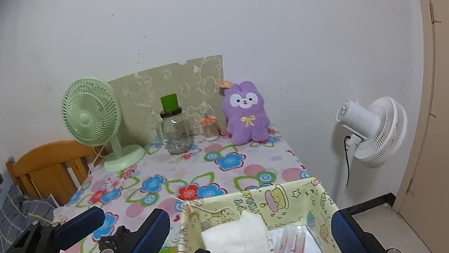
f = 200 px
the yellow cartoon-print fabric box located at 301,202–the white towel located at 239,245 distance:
12 cm.
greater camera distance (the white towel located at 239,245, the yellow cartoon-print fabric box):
The yellow cartoon-print fabric box.
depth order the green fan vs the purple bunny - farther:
The purple bunny.
